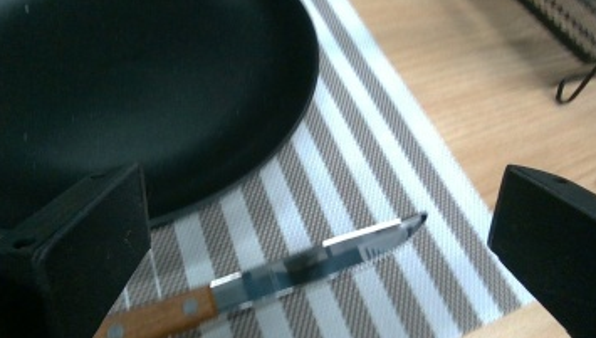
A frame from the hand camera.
**Question:** what depth is the striped mat near (398, 190) at
Report lengths in mm. Return JSON.
**Answer:** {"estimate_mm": 188}

**Question:** How far from the camera would you say the black plate near (98, 71) is in mm? Return JSON.
**Answer:** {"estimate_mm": 195}

**Question:** How far from the camera would you say the knife near (282, 271) is in mm? Return JSON.
**Answer:** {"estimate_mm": 156}

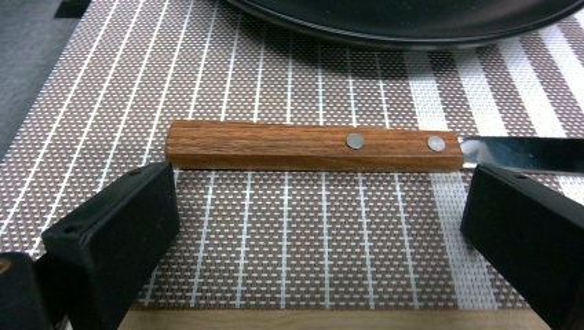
**Question:** what depth is the wooden handle near (313, 146) at
Report lengths in mm. Return JSON.
**Answer:** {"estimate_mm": 98}

**Question:** How far from the camera would you say the spot at pixel (513, 18) is in mm? Return JSON.
**Answer:** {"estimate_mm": 121}

**Question:** How far from the camera would you say the spot at pixel (455, 107) is in mm? Return JSON.
**Answer:** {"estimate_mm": 120}

